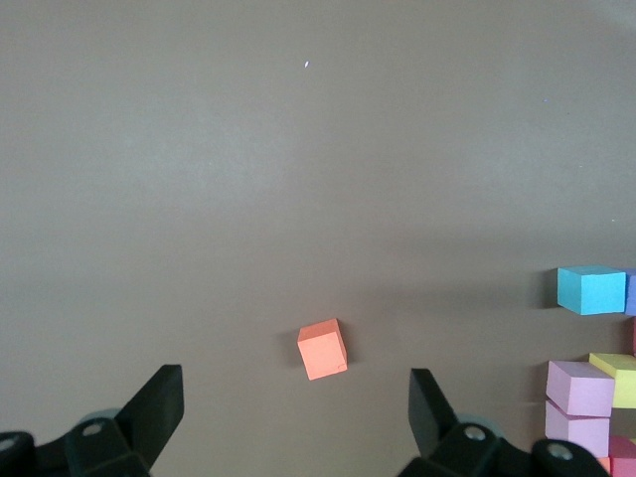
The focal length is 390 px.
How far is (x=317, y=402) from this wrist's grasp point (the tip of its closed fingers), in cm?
51.4

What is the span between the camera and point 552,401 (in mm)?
619

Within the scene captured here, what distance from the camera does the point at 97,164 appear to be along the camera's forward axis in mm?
594

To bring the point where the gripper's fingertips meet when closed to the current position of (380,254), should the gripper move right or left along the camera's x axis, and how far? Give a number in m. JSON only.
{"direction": "right", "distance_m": 0.102}

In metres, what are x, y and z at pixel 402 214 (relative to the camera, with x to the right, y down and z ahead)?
(0.126, -0.044, 0.592)

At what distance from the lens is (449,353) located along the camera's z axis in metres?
0.62

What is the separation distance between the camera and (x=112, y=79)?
57.7 centimetres

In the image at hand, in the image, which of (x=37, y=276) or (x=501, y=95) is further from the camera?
(x=37, y=276)

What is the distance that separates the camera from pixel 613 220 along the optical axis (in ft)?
1.92

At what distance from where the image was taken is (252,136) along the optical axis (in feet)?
1.91

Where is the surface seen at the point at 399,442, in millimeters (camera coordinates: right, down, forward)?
(132, 335, 642)

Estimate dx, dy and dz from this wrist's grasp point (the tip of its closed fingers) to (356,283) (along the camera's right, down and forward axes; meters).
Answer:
(0.066, 0.002, 0.444)

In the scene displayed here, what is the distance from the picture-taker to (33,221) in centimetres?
60.9

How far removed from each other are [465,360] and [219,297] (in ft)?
1.34

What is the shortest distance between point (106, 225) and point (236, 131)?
0.834 feet

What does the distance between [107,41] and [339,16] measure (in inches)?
13.64

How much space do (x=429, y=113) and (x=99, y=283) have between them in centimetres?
58.2

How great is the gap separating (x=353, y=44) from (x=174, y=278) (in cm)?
45.2

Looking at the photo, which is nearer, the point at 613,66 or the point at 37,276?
the point at 613,66

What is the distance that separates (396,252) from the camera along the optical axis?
0.60 metres

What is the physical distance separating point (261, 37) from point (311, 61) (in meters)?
0.08

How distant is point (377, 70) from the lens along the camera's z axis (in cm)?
56.5

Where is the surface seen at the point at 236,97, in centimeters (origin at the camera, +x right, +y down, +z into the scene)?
(-12.8, -21.7, 57.6)

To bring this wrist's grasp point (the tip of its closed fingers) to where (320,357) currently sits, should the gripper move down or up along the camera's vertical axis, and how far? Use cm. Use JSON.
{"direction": "down", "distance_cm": 10.6}
